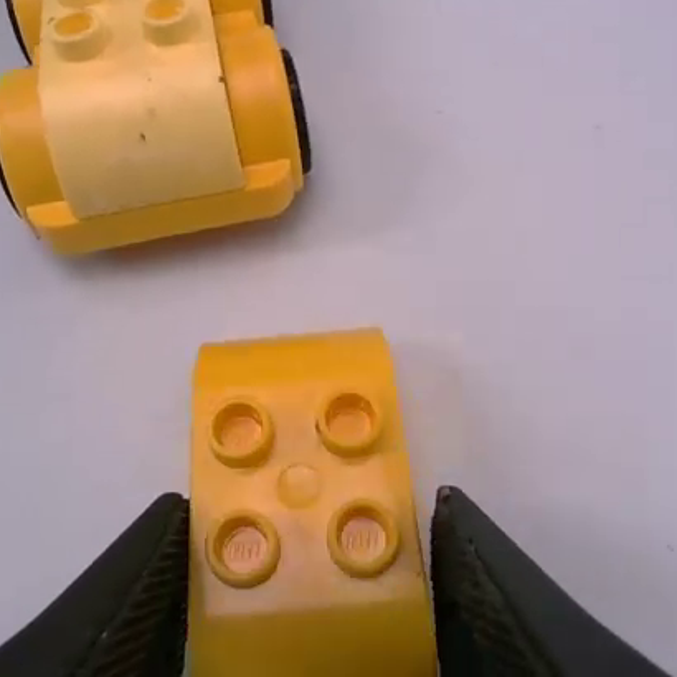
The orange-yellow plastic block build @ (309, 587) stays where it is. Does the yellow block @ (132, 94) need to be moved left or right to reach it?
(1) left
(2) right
2

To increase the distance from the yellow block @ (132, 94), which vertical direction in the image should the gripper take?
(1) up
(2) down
2

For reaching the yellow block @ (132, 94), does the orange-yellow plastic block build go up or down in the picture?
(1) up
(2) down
1

